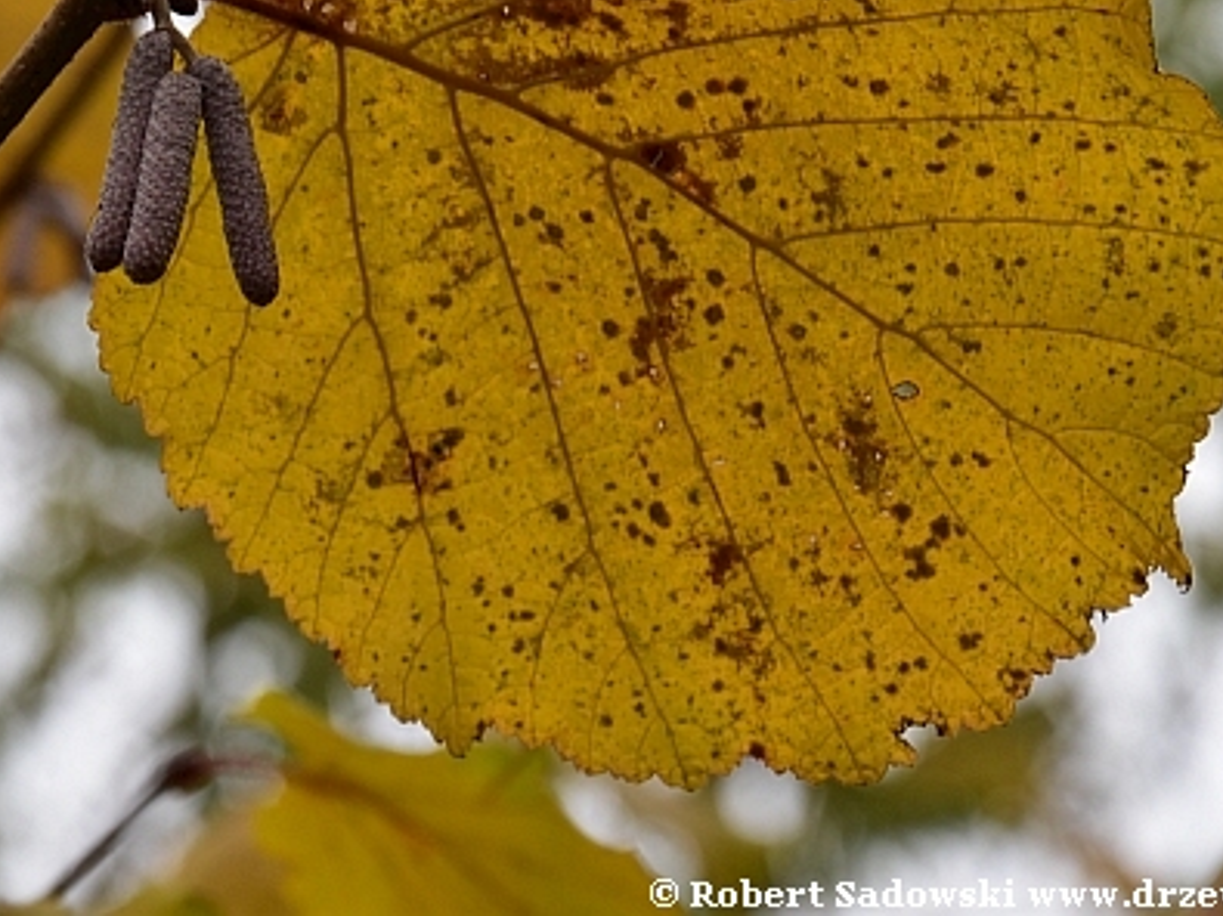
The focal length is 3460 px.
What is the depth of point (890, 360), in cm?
26.8
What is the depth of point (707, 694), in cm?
27.4
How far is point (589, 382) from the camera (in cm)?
27.0
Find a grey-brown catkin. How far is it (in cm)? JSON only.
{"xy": [236, 181], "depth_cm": 24.5}
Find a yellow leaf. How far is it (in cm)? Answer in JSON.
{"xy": [688, 286], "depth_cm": 26.9}
